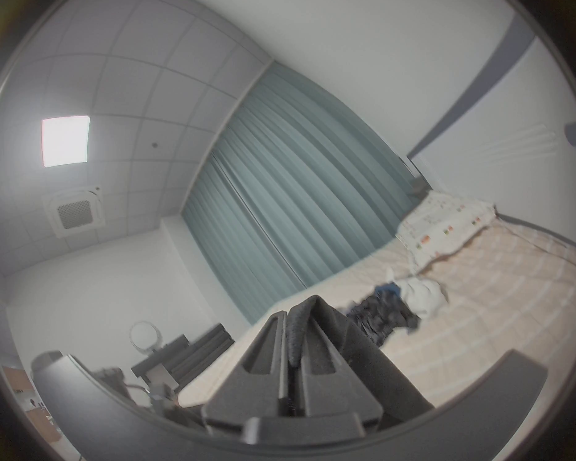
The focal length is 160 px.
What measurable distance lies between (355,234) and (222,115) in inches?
93.99

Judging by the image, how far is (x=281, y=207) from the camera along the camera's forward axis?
193.1cm

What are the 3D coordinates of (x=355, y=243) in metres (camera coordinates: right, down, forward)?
(0.711, 0.136, 1.611)

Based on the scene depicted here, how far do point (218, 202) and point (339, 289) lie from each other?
2208 mm

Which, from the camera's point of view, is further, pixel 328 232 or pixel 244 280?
pixel 244 280

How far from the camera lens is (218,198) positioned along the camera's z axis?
2426 mm

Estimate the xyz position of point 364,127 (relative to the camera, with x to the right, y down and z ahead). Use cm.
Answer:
(75.7, -100.4, 131.2)

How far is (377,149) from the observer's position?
131.1 centimetres

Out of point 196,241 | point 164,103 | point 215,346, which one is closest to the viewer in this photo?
point 164,103

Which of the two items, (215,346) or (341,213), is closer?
(341,213)

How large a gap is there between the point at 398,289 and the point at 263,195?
182.2cm

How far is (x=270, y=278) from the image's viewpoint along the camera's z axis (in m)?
2.27

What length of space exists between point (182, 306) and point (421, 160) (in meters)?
3.76

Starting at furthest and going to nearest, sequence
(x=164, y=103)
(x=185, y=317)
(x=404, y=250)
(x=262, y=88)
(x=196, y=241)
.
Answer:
(x=196, y=241) → (x=185, y=317) → (x=262, y=88) → (x=164, y=103) → (x=404, y=250)

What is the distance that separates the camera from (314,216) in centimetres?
176.1

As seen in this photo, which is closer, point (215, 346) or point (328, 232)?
point (328, 232)

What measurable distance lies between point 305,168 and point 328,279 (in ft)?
3.90

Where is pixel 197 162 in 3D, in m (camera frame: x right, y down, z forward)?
(-1.532, -1.145, 2.361)

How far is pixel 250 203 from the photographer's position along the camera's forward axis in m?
2.13

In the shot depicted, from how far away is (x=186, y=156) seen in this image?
6.903 ft

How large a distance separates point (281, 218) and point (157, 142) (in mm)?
1951

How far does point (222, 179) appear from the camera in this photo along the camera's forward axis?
7.570ft

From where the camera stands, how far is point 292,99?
1.56 metres
